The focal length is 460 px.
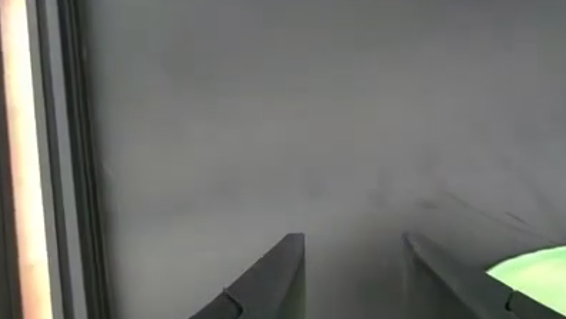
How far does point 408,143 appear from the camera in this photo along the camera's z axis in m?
0.215

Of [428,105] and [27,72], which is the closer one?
[428,105]

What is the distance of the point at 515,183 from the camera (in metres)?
0.200

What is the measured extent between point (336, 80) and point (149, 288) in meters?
0.141

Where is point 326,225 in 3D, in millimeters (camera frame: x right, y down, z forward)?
(21, 31, 219)

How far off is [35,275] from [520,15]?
0.892ft

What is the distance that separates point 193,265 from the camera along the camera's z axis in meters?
0.233

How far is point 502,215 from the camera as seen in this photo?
19.9 centimetres

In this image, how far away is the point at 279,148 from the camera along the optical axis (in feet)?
0.756

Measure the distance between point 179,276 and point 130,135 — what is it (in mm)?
80

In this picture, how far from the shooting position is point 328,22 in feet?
0.766

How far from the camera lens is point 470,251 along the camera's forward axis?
0.200m

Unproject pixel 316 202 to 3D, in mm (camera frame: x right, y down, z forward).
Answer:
(16, 21, 222)

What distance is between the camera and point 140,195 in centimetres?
24.6

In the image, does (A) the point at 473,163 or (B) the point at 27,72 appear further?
(B) the point at 27,72

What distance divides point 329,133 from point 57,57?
0.494 feet

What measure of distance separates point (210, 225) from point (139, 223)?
40 mm

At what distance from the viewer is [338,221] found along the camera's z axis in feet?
0.714

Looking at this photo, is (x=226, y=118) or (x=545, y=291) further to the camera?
(x=226, y=118)

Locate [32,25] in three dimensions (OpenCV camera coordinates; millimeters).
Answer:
(-134, -72, 259)

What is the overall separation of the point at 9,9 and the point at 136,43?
0.260ft
